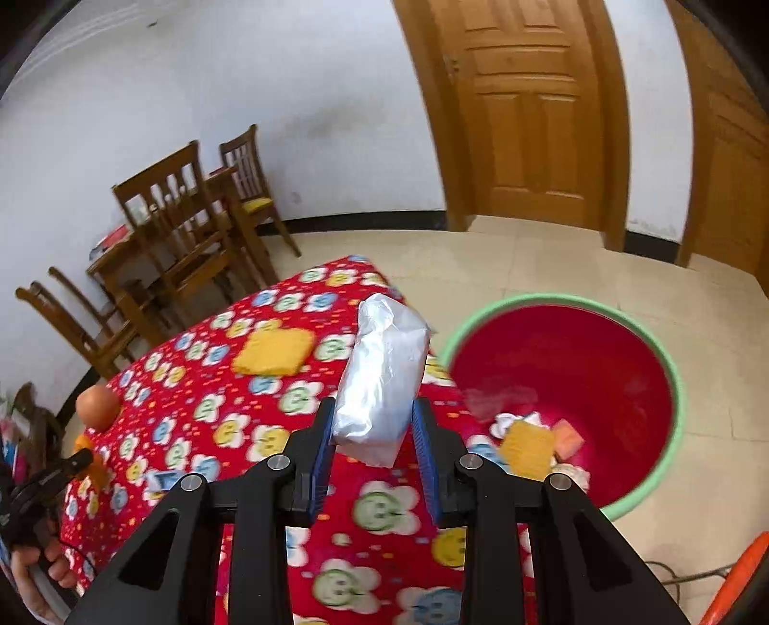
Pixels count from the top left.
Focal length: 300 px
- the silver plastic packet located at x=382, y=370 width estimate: 0.029 m
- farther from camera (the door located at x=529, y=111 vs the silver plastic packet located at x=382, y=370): The door
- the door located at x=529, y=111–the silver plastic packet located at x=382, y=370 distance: 1.642 m
